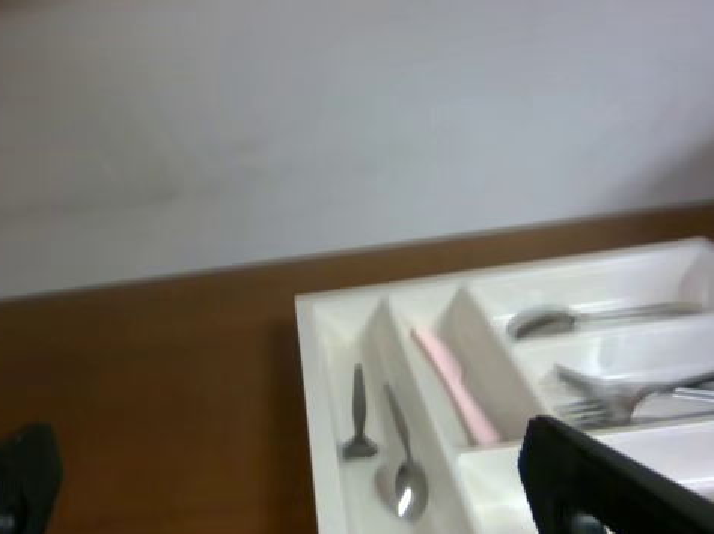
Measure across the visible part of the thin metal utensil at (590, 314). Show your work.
Physical span ≈ 18.4 cm
Opposite edges: (507, 326), (687, 302)
Apparent span = √((687 - 507)² + (326 - 302)²) = 182 px
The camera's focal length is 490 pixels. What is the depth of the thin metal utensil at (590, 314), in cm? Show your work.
Depth = focal length × physical span / apparent span = 490 × 18.4 / 182 = 49.5 cm
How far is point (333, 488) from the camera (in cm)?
31.4
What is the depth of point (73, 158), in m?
0.61
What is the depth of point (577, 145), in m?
0.64
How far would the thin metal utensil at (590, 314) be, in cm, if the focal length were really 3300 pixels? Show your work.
Depth = focal length × physical span / apparent span = 3300 × 18.4 / 182 = 333.6 cm
